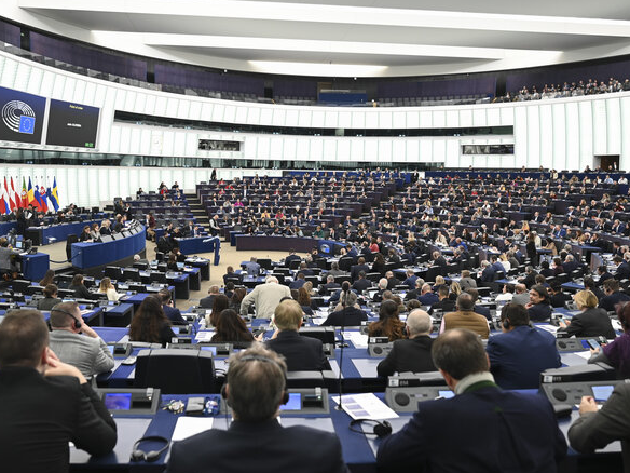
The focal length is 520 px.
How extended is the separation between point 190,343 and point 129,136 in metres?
27.6

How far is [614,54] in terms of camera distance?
3008cm

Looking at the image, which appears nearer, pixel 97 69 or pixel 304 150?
pixel 97 69

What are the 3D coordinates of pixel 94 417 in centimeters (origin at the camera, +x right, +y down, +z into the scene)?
(-95, 78, 220)

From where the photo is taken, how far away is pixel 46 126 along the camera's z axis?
72.4 ft

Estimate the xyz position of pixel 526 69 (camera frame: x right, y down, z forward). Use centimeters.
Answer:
(1368, -1078, 3449)

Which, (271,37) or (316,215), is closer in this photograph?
(316,215)

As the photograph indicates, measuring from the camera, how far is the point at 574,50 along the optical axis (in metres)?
31.7

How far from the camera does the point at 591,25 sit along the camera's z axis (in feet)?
87.7

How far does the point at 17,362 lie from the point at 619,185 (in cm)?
2411

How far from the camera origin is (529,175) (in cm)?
2616

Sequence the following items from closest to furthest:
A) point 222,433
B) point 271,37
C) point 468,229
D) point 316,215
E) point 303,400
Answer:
point 222,433, point 303,400, point 468,229, point 316,215, point 271,37

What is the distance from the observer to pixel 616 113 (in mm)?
28931

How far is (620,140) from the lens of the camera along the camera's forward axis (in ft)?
95.4

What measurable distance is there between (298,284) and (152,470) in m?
7.57

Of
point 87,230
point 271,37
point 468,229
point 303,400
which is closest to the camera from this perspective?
point 303,400

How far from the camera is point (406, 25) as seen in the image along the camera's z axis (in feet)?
81.7

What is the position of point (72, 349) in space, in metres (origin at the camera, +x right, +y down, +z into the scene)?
(-1.68, 0.78, 3.53)

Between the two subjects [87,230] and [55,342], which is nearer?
[55,342]

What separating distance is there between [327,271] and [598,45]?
26.8 metres

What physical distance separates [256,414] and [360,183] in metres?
26.5

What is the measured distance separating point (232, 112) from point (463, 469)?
3459 cm

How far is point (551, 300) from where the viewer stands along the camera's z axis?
8.14m
